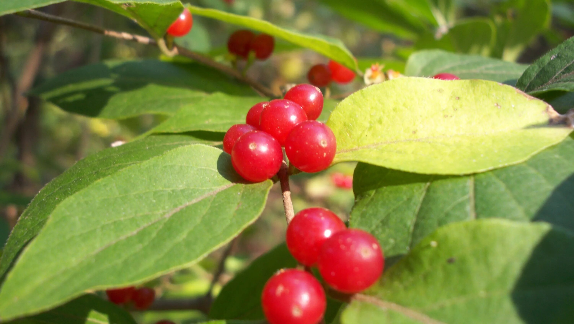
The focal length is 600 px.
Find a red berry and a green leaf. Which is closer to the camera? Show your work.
Red berry: at (351, 261), depth ~ 5.7 cm
Green leaf: at (135, 87), depth ~ 10.2 cm
Depths: 5.7 < 10.2
Closer: red berry
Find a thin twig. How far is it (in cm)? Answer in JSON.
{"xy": [152, 42], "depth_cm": 9.7}
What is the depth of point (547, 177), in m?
0.061
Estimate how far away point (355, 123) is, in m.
0.067
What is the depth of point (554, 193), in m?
0.060
